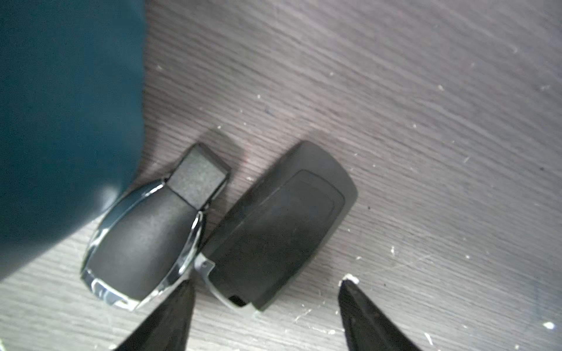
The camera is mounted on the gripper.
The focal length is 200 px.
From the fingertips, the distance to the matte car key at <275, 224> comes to 1.5 in.
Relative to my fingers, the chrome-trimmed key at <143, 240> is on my left.
